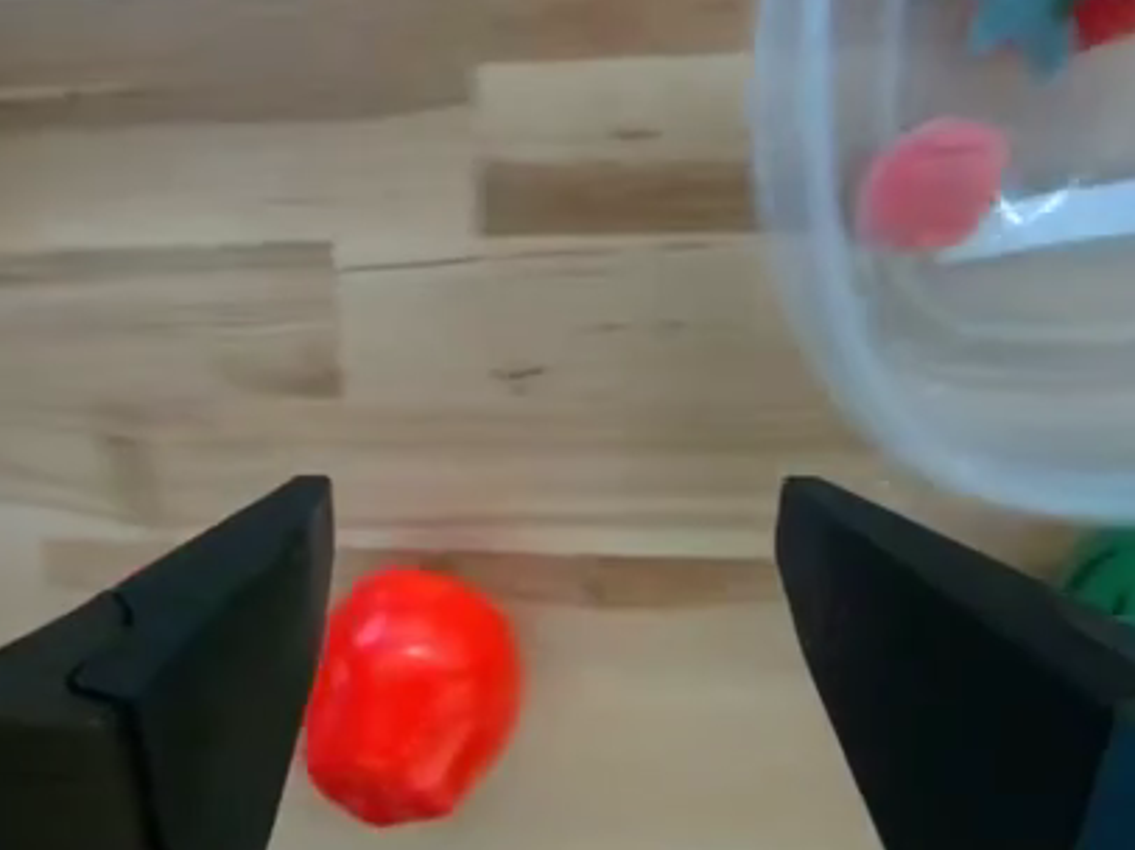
### Suppose a caption reads 'the red ball seen at <412, 692> appears on the right side of the pink ball seen at <935, 185>'. Is the caption in error?
Yes

### If you numbered the pink ball seen at <935, 185> and the red ball seen at <412, 692> from left to right, which would get number 1: the pink ball seen at <935, 185> or the red ball seen at <412, 692>?
The red ball

